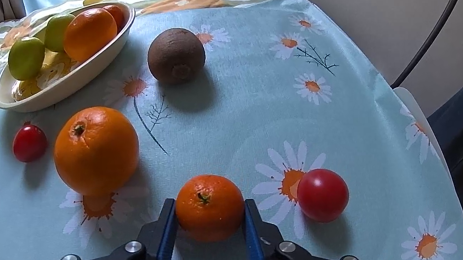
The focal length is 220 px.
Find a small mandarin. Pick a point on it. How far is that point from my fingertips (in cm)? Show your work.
Where the fingertips would meet: at (209, 211), depth: about 12.9 cm
Small mandarin: at (209, 207), depth: about 10.0 cm
Forward = object depth - fingertip depth = 10.0 - 12.9 = -2.9 cm
Right of the fingertips: about 0.0 cm
Down from the fingertips: about -1.0 cm
Straight-line distance = sqrt(forward^2 + right^2 + down^2) = sqrt((-2.9)^2 + 0.0^2 + (-1.0)^2) = 3.1 cm
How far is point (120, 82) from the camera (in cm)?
18.7
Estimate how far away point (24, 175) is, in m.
0.142
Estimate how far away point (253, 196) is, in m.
0.133
